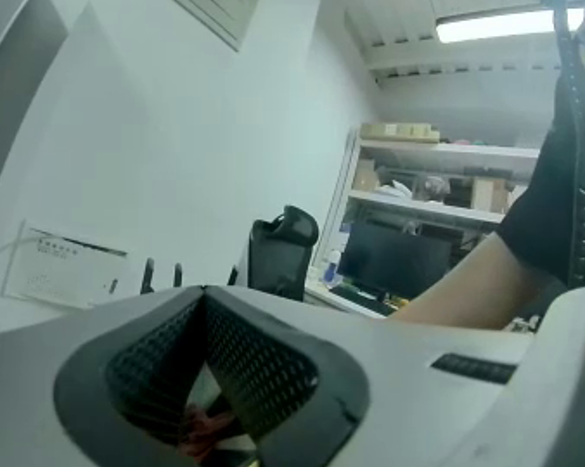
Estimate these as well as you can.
### What's the difference between how far point column 449, row 184 is and how far point column 326, row 116 is from the camera?
0.46 meters

### Along the viewing direction, how far away is point column 101, row 90?
0.46 meters

### depth of point column 307, row 80
1.48 meters

### What's the depth to point column 347, row 277?
1.78 meters

### Between point column 14, row 71 and point column 77, row 165, how far is it?
0.28 meters

